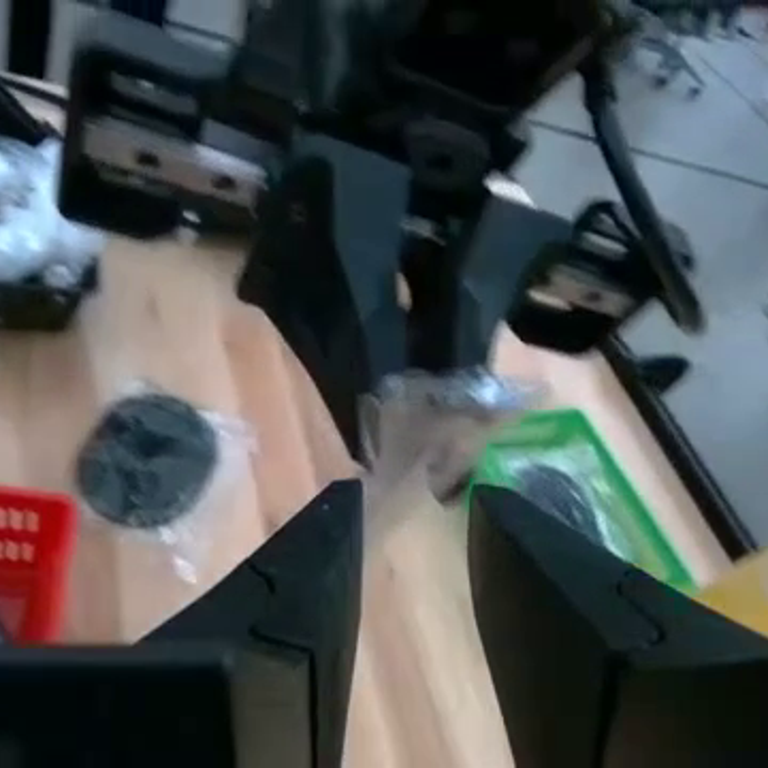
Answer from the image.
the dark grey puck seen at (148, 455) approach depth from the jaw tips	11 in
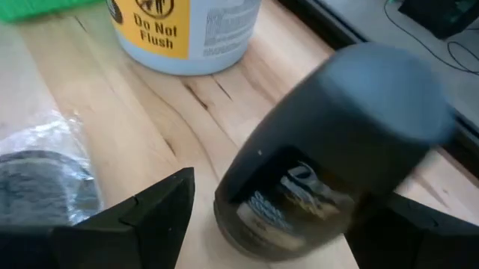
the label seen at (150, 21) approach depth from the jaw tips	2 in
